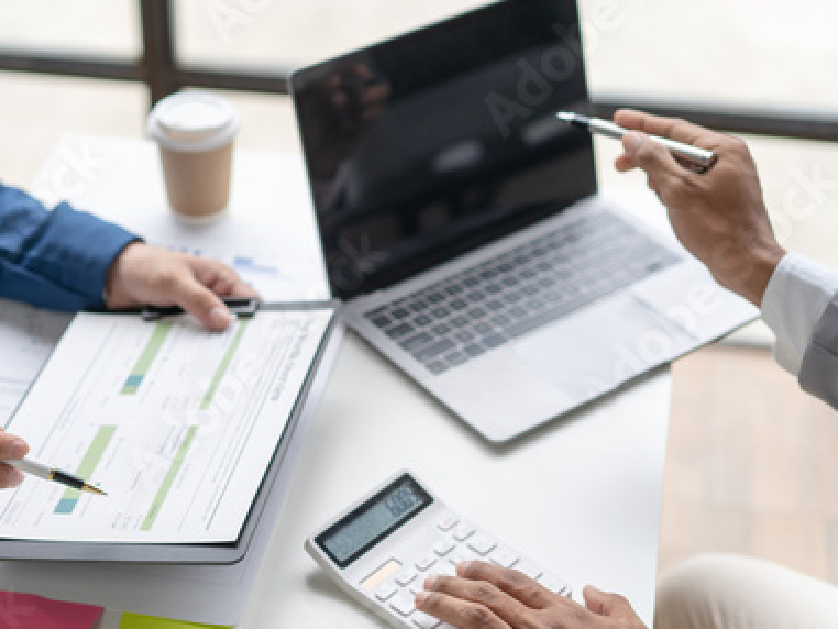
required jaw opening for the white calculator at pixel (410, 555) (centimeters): 10
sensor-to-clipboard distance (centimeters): 120
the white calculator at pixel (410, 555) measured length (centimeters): 19
